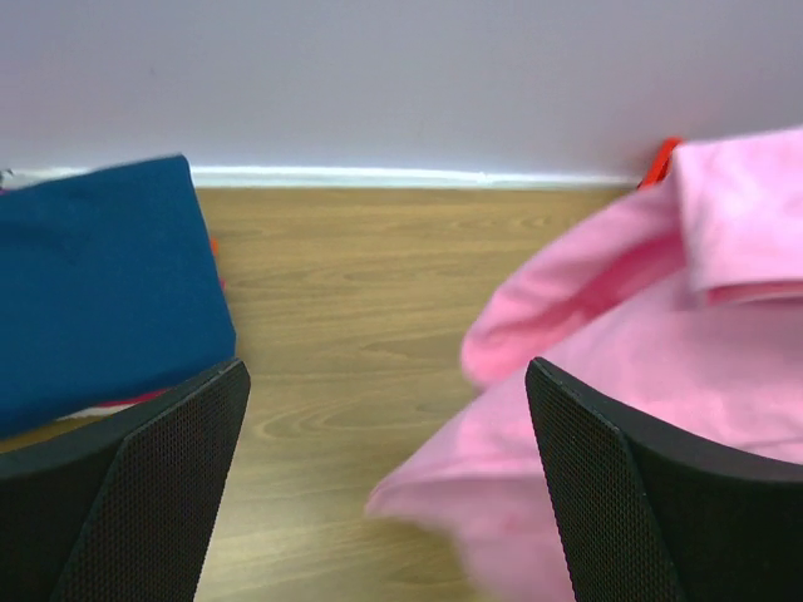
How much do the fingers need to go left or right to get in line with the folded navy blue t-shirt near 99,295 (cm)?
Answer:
left by 24.9 centimeters
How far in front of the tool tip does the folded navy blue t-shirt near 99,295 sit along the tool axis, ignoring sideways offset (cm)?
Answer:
about 18.8 centimeters
